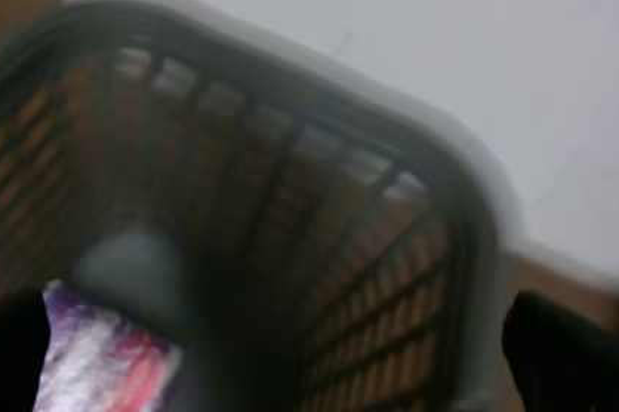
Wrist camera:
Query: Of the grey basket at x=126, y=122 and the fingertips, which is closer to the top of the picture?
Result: the grey basket at x=126, y=122
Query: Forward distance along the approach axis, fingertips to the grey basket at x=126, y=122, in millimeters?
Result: 264 mm
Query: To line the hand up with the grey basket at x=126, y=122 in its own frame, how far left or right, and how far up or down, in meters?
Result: left by 0.111 m; down by 0.072 m
